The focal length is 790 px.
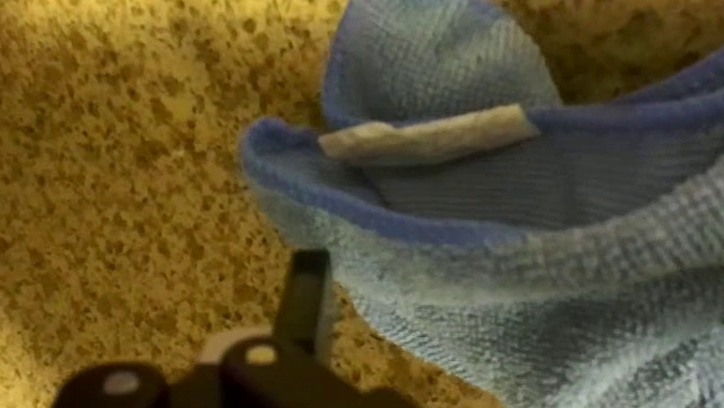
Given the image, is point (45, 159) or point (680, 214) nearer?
point (680, 214)

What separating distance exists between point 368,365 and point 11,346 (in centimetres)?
18.6

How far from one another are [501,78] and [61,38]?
16.8 cm

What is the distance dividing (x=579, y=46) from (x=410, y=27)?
0.041 m

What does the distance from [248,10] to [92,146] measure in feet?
0.294

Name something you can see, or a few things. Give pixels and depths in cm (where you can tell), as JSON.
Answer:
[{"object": "brighter blue hem", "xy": [397, 221]}, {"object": "grey-blue cloth", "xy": [654, 273], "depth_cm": 13.6}]

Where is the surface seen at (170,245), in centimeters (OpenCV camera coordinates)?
(-6.7, 1.5, 28.0)

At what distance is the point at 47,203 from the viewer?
0.308m

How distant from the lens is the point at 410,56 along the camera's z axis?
19.3 centimetres

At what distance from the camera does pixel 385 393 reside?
9.9 centimetres

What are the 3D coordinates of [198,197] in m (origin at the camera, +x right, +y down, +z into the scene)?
(-0.054, -0.002, 0.266)

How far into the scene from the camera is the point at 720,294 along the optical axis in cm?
13.7

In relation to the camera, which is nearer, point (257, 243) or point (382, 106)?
point (382, 106)

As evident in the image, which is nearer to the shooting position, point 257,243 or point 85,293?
point 257,243

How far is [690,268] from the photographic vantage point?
134 mm

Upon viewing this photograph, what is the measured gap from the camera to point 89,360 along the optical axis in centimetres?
32.4

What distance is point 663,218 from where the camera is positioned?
0.129 meters

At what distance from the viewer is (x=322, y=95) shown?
0.677 feet
